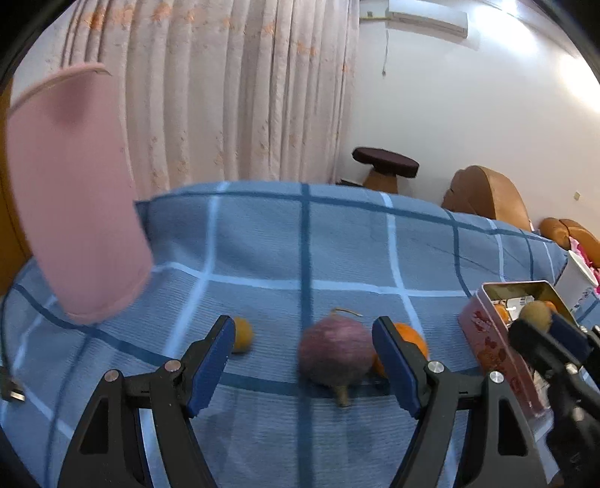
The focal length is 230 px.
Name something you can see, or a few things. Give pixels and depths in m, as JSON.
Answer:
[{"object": "purple fruit", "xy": [335, 354], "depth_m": 0.125}, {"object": "bed", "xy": [262, 244], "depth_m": 0.241}]

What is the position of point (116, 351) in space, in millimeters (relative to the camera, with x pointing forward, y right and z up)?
(136, -157, -79)

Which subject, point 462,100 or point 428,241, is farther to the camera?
point 462,100

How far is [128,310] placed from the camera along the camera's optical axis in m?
0.17

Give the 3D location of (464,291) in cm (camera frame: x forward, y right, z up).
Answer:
(23.9, 20.6, -4.2)

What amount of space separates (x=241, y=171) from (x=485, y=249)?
124.4 cm

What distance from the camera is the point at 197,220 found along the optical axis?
244mm

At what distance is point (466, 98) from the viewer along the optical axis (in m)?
1.40

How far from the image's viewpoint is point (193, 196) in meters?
0.25

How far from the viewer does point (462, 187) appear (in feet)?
4.71

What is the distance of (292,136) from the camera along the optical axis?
1.45 metres

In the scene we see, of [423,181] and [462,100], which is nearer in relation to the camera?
[462,100]

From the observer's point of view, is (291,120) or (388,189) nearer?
(291,120)

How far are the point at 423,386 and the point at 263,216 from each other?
0.738ft

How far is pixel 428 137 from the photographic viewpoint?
187.5 centimetres

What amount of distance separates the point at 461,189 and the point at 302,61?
1508 mm

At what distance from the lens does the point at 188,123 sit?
78.9 cm

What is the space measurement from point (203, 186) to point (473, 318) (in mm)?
346
